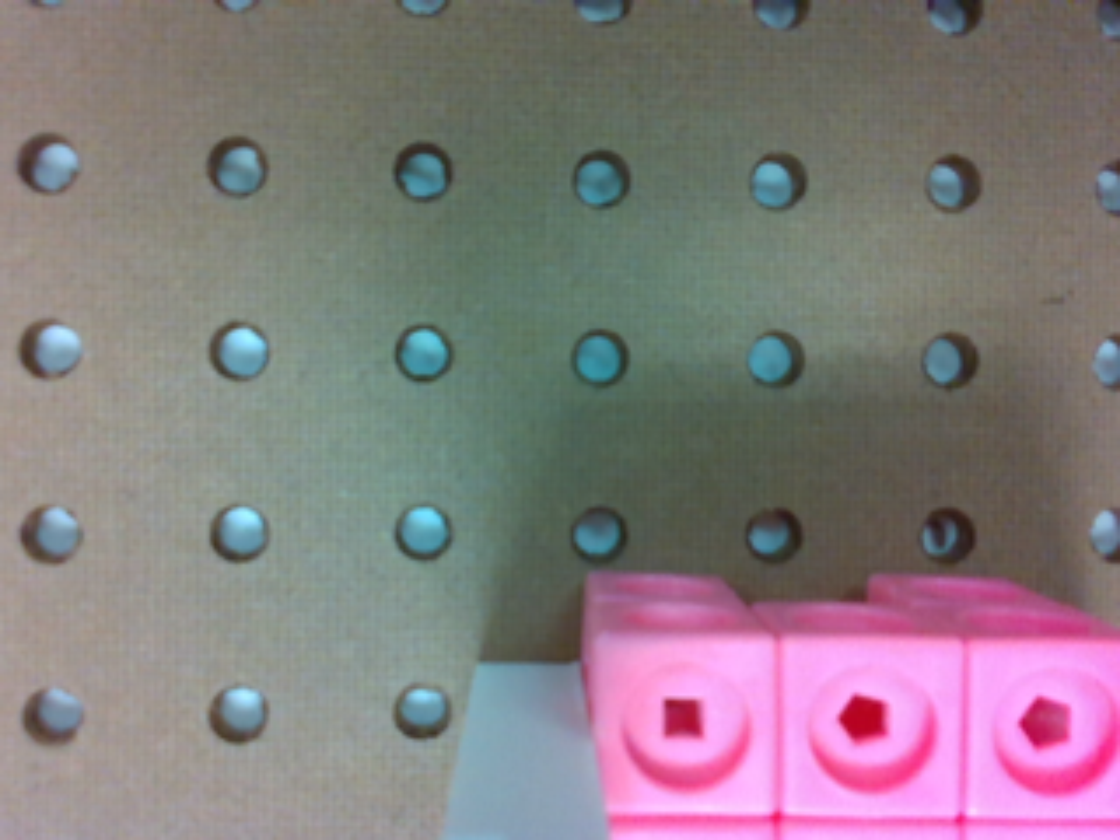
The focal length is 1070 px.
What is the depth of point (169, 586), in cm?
15.0
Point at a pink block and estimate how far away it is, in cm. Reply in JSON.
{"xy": [869, 673], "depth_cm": 11.8}
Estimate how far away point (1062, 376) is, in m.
0.158
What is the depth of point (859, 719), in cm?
12.0
